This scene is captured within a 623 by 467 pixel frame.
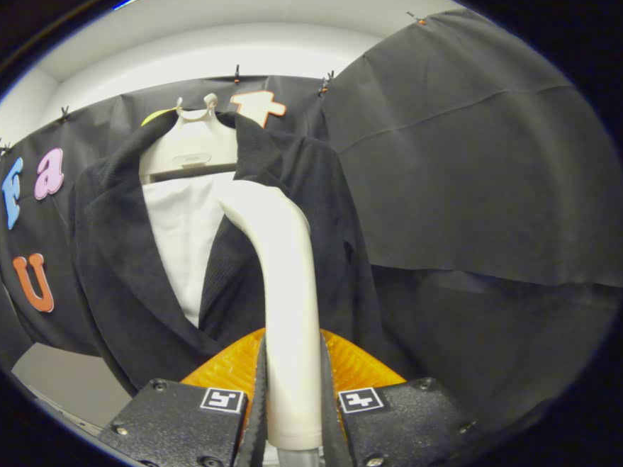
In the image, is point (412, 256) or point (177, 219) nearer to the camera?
point (177, 219)

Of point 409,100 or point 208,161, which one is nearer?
point 208,161

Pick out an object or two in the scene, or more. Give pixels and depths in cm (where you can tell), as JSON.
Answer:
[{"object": "dark jacket", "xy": [121, 279], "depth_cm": 16.3}, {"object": "white panel", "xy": [185, 244], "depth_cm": 21.7}, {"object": "garment steamer", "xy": [284, 279]}, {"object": "white hanger", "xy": [190, 148]}]

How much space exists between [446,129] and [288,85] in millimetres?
677

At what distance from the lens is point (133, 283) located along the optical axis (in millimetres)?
170

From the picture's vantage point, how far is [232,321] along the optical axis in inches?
8.83

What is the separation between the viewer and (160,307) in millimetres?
179

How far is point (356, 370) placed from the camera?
0.087 m

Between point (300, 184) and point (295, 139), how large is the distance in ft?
0.273

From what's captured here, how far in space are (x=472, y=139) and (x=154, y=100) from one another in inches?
35.27

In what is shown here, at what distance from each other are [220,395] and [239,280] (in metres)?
0.174

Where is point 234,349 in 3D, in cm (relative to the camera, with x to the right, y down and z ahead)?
(-4.0, 7.2, 10.2)

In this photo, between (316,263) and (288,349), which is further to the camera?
(316,263)

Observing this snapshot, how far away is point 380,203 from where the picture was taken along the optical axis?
1.747ft

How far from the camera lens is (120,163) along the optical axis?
0.177m

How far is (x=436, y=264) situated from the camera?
416 mm

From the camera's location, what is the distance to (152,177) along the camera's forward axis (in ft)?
0.722

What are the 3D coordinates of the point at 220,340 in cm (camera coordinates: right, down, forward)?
(-10.2, 13.9, 21.6)
